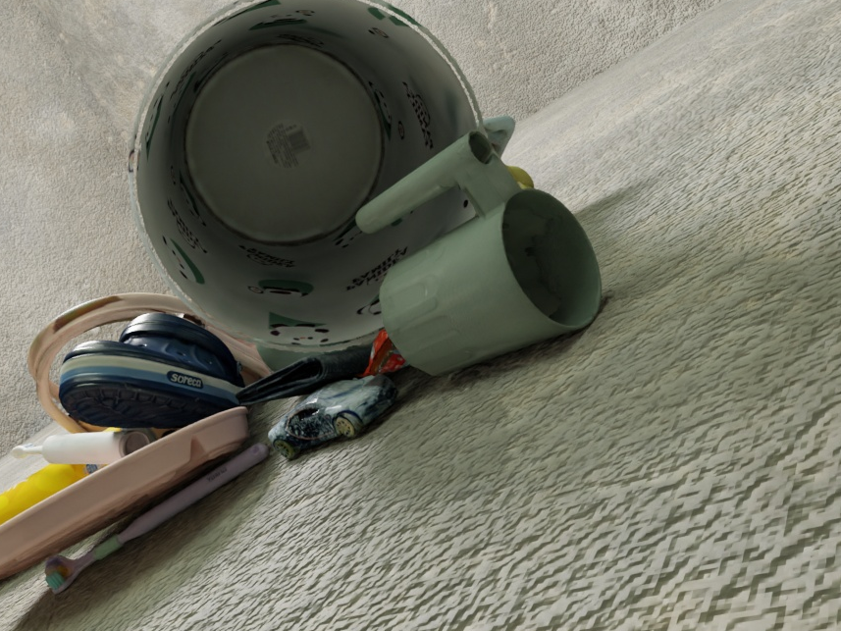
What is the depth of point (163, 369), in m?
0.69
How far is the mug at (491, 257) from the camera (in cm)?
52.6
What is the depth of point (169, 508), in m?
0.65
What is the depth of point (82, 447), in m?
0.76
